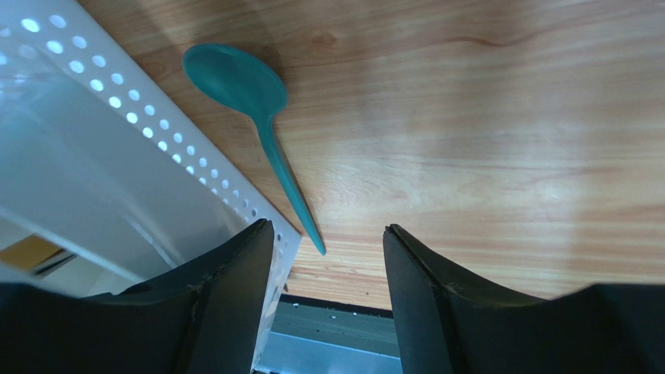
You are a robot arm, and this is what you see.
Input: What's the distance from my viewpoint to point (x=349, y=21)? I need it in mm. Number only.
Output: 115
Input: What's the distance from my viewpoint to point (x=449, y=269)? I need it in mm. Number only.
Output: 89
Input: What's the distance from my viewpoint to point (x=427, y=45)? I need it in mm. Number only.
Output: 113
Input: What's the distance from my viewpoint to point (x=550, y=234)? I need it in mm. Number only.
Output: 170
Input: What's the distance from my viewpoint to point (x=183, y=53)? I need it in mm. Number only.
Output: 146
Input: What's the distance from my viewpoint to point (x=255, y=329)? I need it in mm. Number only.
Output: 119
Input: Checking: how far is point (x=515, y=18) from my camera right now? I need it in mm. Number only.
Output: 100
